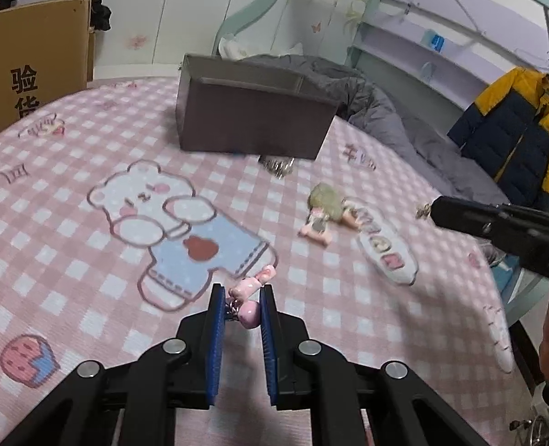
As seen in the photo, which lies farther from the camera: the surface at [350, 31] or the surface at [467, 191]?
the surface at [350, 31]
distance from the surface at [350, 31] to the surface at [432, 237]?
2.273 m
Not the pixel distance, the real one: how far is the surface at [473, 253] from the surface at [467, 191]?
0.872 m
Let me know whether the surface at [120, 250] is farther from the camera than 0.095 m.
yes
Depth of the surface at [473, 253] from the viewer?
0.283 m
